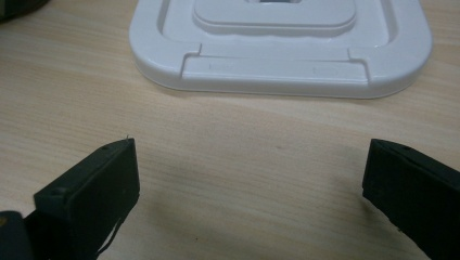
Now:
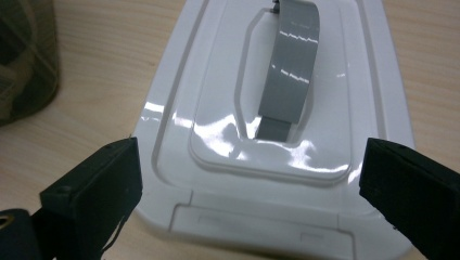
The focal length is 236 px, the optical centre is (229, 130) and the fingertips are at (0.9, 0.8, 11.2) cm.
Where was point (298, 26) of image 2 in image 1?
out of view
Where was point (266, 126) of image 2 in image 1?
out of view
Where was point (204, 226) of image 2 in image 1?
[216, 72]
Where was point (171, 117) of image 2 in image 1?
out of view
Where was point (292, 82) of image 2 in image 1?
out of view
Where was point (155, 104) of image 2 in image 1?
out of view
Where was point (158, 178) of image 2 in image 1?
[165, 38]
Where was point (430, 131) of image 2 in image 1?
out of view
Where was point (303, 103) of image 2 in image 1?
out of view
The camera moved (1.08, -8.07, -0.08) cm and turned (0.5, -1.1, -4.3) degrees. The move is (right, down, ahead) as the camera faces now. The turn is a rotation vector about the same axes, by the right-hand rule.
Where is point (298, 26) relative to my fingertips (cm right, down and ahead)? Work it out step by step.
Match in image 1: out of view, so can't triangulate
Depth ≈ 14.0 cm
Right of the camera = (x - centre x) * depth / focal length = (298 - 229) * 14.0 / 236 = 4.1 cm
Down from the camera = (y - centre y) * depth / focal length = (26 - 130) * 14.0 / 236 = -6.2 cm
From the fingertips = (right, down, depth) - fingertips = (4.1, -6.2, 14.0) - (0.9, 0.8, 11.2) = (3.2, -7.0, 2.8) cm
If I closed now, would that point be between the fingertips? no
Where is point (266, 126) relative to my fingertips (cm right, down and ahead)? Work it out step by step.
Match in image 1: out of view, so can't triangulate
Depth ≈ 14.2 cm
Right of the camera = (x - centre x) * depth / focal length = (266 - 229) * 14.2 / 236 = 2.2 cm
Down from the camera = (y - centre y) * depth / focal length = (126 - 130) * 14.2 / 236 = -0.2 cm
From the fingertips = (right, down, depth) - fingertips = (2.2, -0.2, 14.2) - (0.9, 0.8, 11.2) = (1.3, -1.0, 3.0) cm
If I closed now, would that point be between the fingertips? no
